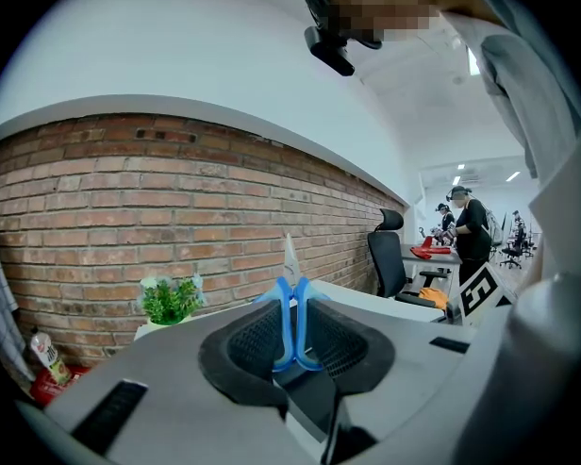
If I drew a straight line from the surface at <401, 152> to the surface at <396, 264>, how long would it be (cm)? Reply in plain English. Straight-line distance, the surface at <401, 152> to the surface at <396, 264>: 208.5 centimetres.
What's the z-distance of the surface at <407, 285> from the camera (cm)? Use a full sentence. The camera's distance to the surface at <407, 285> comes out to 216.9 centimetres.
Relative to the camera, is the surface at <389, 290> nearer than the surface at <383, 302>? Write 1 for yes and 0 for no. 0
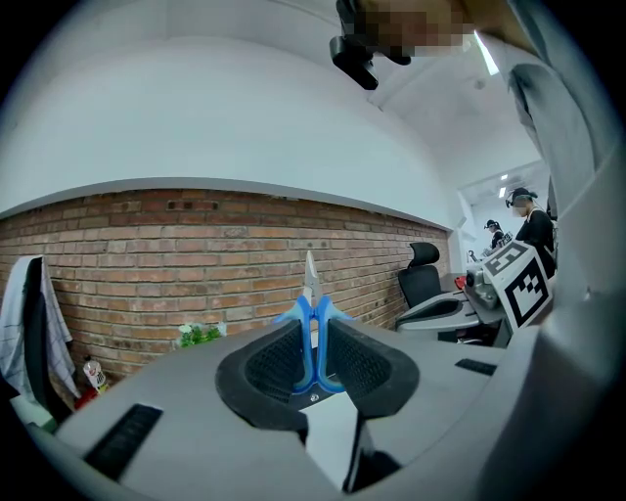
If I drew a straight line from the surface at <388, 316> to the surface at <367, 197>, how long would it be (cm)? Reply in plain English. Straight-line distance, the surface at <388, 316> to the surface at <367, 197>: 90.0 centimetres.
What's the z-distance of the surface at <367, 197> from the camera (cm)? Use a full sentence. The camera's distance to the surface at <367, 197> comes out to 85.7 centimetres.
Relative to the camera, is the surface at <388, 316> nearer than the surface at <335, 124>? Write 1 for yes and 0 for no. 0
